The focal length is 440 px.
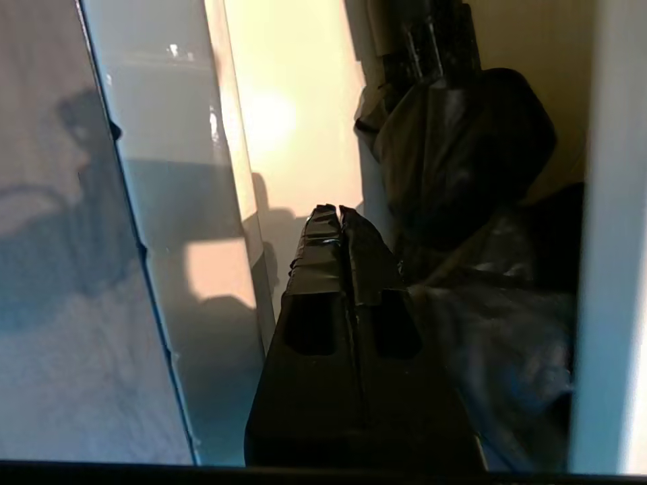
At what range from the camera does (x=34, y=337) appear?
0.467m

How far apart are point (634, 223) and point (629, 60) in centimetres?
4.1

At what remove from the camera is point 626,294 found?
12.4 centimetres

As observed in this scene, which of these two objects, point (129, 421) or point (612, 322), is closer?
point (612, 322)

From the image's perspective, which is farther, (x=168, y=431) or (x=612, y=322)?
(x=168, y=431)

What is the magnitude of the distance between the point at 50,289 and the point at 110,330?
80 millimetres

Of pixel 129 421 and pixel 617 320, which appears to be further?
pixel 129 421

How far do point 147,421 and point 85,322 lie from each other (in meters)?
0.156

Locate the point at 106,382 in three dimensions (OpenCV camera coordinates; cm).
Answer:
(-26.4, 17.0, 50.8)

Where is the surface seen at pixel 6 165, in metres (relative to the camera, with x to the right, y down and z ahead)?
(-0.322, -0.079, 0.418)

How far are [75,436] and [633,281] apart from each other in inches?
23.60

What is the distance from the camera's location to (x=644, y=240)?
116 millimetres

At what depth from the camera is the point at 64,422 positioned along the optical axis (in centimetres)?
50.4

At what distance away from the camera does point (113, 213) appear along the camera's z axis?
18.15 inches

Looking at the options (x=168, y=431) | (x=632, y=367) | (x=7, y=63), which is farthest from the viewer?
(x=168, y=431)

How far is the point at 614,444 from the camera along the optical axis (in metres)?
0.140

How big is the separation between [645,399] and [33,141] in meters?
0.507

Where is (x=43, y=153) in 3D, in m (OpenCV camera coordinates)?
(-0.288, -0.092, 0.426)

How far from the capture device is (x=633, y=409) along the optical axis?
0.132m

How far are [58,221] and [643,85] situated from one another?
495 millimetres

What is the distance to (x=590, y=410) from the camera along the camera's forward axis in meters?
0.145

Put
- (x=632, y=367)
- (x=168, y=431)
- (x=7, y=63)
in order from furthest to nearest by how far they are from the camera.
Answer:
(x=168, y=431)
(x=7, y=63)
(x=632, y=367)

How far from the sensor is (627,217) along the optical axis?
0.119 meters
